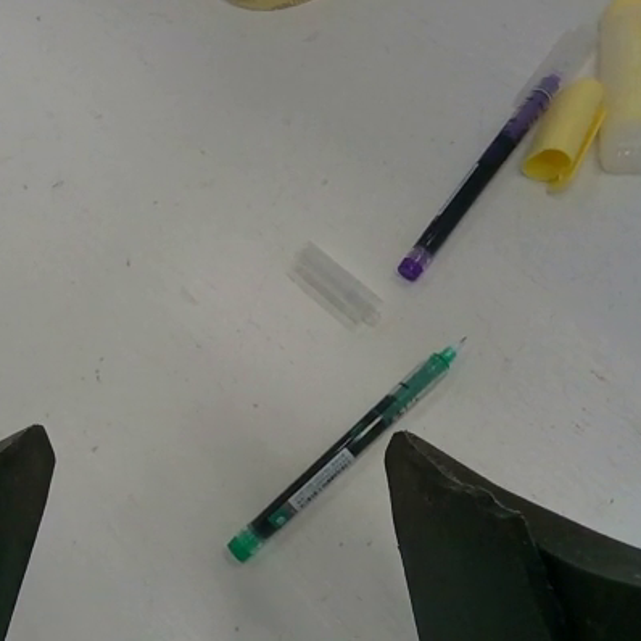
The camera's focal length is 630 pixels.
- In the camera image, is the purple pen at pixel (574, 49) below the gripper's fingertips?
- no
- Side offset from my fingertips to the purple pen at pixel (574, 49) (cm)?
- 15.5 centimeters right
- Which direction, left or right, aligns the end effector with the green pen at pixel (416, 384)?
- right
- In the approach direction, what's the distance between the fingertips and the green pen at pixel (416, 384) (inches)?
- 2.8 inches
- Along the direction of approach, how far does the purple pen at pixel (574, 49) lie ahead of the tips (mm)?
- 214 millimeters
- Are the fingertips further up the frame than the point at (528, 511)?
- yes
